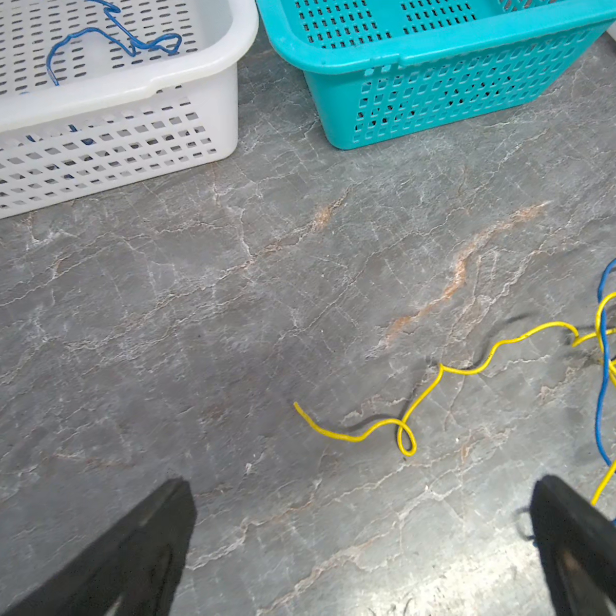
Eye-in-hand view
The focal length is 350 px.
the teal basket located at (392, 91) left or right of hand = right
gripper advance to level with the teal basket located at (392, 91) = 20cm
